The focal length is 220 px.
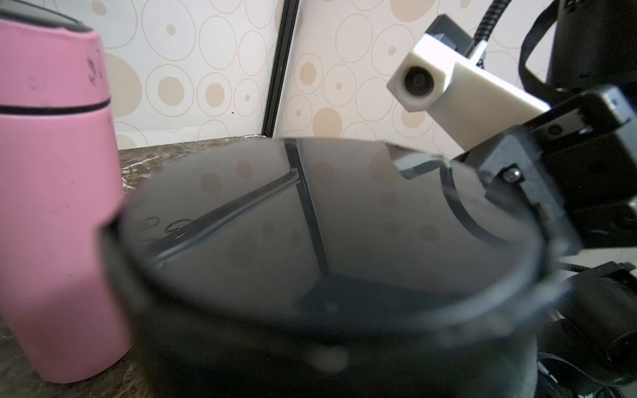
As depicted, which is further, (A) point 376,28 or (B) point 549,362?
(A) point 376,28

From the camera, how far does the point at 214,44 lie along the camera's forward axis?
0.523m

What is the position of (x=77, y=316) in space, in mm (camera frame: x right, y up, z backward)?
(-148, -68, -137)

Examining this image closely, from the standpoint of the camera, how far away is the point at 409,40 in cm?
53.0

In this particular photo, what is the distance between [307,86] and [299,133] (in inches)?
5.47

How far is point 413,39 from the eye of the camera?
0.525 meters

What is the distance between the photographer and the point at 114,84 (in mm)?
409

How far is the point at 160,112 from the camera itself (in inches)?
19.40

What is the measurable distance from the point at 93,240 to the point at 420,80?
0.214 m

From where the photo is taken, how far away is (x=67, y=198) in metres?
0.106

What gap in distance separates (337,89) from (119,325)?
0.654m

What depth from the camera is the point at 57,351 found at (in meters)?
0.143

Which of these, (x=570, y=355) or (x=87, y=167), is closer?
(x=87, y=167)

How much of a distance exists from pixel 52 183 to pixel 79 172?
0.40 inches

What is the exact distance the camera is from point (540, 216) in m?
0.113

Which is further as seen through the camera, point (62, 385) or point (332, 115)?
point (332, 115)

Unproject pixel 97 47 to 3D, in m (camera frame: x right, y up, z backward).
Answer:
(-0.099, 0.064, -0.100)

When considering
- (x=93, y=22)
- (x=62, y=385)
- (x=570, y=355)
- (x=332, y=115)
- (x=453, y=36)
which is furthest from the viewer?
(x=332, y=115)

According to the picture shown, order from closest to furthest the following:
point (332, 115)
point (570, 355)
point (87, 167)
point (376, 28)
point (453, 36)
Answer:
1. point (87, 167)
2. point (453, 36)
3. point (570, 355)
4. point (376, 28)
5. point (332, 115)

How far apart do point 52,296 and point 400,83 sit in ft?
0.778

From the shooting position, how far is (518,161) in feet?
0.364

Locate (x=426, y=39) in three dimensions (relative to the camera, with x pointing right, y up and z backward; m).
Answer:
(0.066, 0.089, -0.132)
